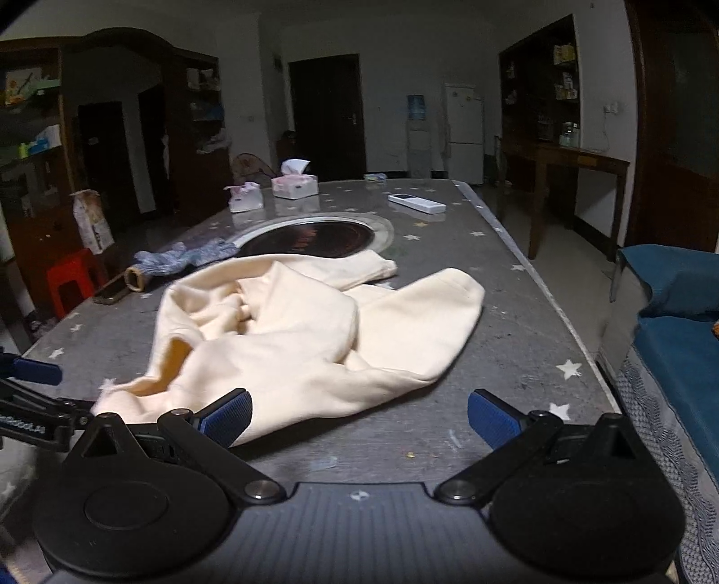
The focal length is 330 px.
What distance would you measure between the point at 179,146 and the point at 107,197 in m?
1.406

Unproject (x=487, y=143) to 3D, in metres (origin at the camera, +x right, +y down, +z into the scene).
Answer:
(1.838, -2.393, 4.101)

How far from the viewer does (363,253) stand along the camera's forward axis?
0.443 m

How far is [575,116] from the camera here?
2.222m

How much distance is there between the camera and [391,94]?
4077 mm

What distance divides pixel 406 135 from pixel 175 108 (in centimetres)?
316.4

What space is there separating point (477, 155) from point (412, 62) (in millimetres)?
1675

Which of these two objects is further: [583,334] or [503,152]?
[503,152]

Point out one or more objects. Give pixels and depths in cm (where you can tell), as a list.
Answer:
- garment (306, 342): 25.4 cm
- blue sofa (674, 315)

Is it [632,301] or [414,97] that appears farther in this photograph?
[414,97]

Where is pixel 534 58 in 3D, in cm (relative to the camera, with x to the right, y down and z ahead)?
(206.4, -297.1, 267.3)

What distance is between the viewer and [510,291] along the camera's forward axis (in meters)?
0.358

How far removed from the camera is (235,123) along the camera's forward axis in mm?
3656

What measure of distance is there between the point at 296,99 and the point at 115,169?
2.851m

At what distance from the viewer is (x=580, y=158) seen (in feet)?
5.459

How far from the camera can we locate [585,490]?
0.046 meters

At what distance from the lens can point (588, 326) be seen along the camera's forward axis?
4.520ft

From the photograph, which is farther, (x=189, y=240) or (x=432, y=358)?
(x=189, y=240)
